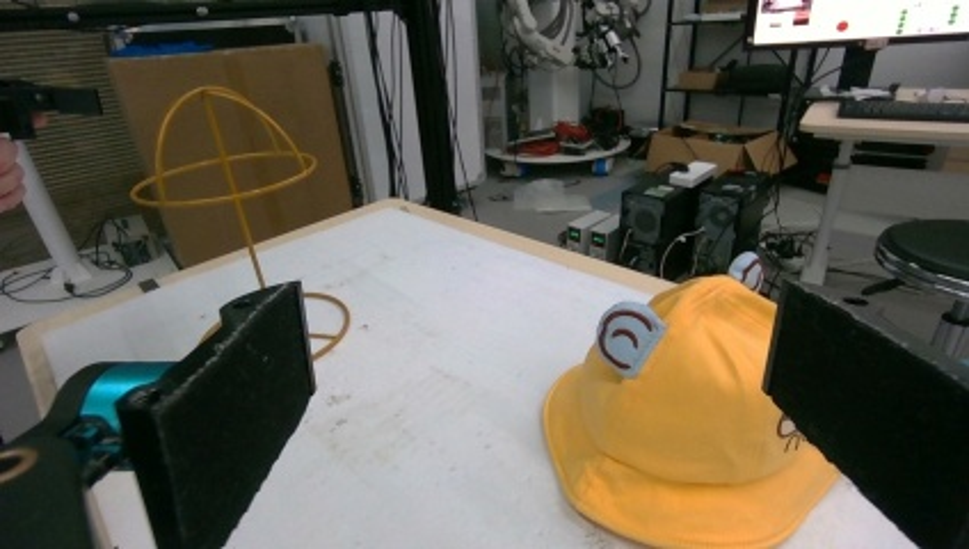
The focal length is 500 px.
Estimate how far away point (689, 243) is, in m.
1.815
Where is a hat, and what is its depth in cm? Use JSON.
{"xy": [691, 470], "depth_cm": 29.3}
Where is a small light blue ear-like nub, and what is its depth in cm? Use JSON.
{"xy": [631, 325], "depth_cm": 30.1}
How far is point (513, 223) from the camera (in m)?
2.513
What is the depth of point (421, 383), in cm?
45.2
